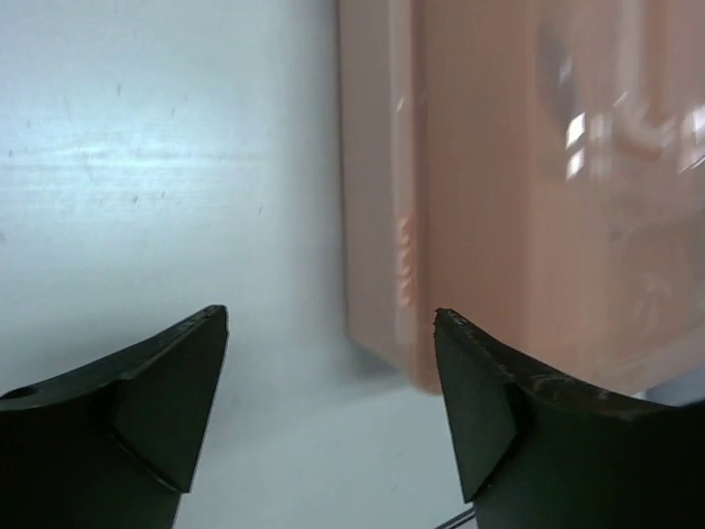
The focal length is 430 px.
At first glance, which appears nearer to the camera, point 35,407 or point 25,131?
point 35,407

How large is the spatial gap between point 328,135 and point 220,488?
0.300m

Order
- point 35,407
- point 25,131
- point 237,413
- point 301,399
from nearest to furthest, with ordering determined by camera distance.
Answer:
point 35,407 → point 25,131 → point 237,413 → point 301,399

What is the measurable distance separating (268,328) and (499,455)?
0.280 metres

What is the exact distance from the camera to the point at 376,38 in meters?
0.256

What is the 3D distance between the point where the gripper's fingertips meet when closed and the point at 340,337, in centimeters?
24.1

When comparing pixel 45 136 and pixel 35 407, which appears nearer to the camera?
pixel 35 407

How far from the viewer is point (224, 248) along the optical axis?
12.91 inches

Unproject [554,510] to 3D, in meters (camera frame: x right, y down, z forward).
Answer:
(0.034, 0.039, 0.069)

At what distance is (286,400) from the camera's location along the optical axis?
0.364 meters

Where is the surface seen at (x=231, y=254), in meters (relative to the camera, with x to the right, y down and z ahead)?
(-0.086, -0.011, 0.331)

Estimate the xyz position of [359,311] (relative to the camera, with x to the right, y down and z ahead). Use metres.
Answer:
(0.011, 0.031, 0.315)

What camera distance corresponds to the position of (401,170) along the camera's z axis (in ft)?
0.819

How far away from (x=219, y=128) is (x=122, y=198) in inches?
3.39

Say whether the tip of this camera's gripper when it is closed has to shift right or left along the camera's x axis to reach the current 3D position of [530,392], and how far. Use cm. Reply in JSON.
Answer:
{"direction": "right", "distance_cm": 3.8}

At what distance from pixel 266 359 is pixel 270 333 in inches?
0.86

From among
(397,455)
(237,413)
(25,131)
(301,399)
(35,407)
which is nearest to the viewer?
(35,407)

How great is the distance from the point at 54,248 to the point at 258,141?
159 millimetres

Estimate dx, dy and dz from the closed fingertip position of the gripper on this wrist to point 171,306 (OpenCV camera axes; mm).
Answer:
(-119, 11, 162)

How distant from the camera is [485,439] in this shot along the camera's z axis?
3.72 inches

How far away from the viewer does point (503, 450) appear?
8.4 cm

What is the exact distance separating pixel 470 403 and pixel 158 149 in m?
0.278

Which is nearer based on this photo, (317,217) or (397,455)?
(317,217)

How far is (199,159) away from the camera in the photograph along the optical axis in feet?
1.033

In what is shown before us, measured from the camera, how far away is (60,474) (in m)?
0.065

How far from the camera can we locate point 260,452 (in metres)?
0.354

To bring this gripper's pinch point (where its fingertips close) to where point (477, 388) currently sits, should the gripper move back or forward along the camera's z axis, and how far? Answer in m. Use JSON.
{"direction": "back", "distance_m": 0.049}
